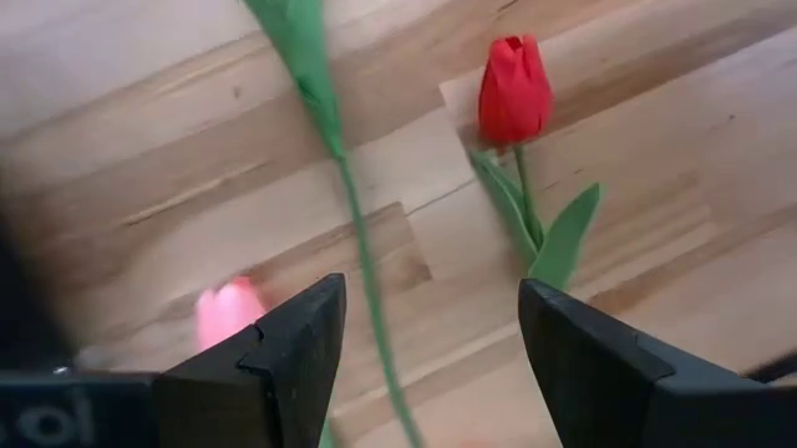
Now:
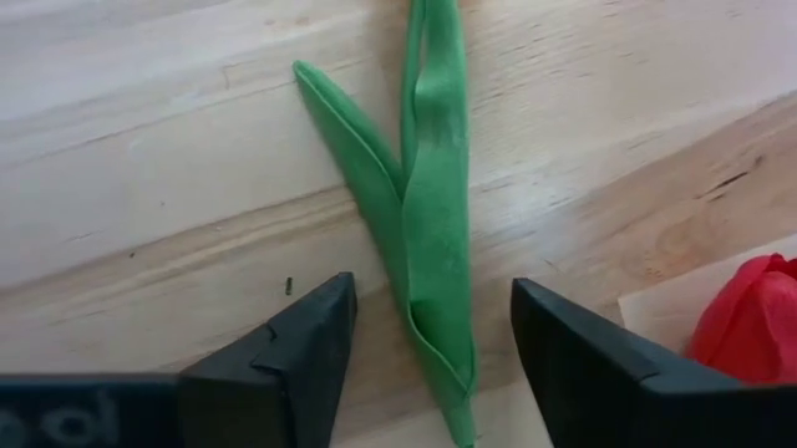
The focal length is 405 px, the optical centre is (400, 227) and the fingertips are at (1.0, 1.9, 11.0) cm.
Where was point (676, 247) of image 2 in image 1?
[475, 52]
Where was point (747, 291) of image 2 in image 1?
[489, 61]
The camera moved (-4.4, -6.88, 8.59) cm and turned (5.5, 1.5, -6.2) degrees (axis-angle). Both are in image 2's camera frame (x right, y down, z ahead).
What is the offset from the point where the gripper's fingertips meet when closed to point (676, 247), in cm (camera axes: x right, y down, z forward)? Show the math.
Match in image 1: (475, 52)
Lens distortion: small
Without the rotation = (475, 52) rotated by (-5.5, -1.5, 6.2) degrees = (477, 105)
Parallax in x = 477 − 676 = -199 px
Pixels from centre = 477 − 400 = 77 px
Depth = (focal length × move right − pixels from centre × move ahead) ÷ parallax = (405 × (-4.4) − 77 × 8.59) ÷ (-199) = (-1782 − 661.43) ÷ (-199) = -2443.43 ÷ (-199) = 12.3 cm
Right of the camera = (x − centre x) × depth ÷ focal length = (676 − 400) × 12.3 ÷ 405 = 8.4 cm
Down from the camera = (y − centre y) × depth ÷ focal length = (247 − 227) × 12.3 ÷ 405 = 0.6 cm
From the fingertips = (right, down, depth) − fingertips = (8.4, 0.6, 12.3) − (1.0, 1.9, 11.0) = (7.4, -1.3, 1.3) cm
Between the fingers? no
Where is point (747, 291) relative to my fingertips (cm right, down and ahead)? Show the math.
Match in image 1: (489, 61)
Lens distortion: small
Without the rotation = (489, 61) rotated by (-5.5, -1.5, 6.2) degrees = (490, 115)
Parallax in x = 490 − 747 = -257 px
Pixels from centre = 490 − 400 = 90 px
Depth = (focal length × move right − pixels from centre × move ahead) ÷ parallax = (405 × (-4.4) − 90 × 8.59) ÷ (-257) = (-1782 − 773.1) ÷ (-257) = -2555.1 ÷ (-257) = 9.9 cm
Right of the camera = (x − centre x) × depth ÷ focal length = (747 − 400) × 9.9 ÷ 405 = 8.5 cm
Down from the camera = (y − centre y) × depth ÷ focal length = (291 − 227) × 9.9 ÷ 405 = 1.6 cm
From the fingertips = (right, down, depth) − fingertips = (8.5, 1.6, 9.9) − (1.0, 1.9, 11.0) = (7.5, -0.3, -1.1) cm
Between the fingers? no
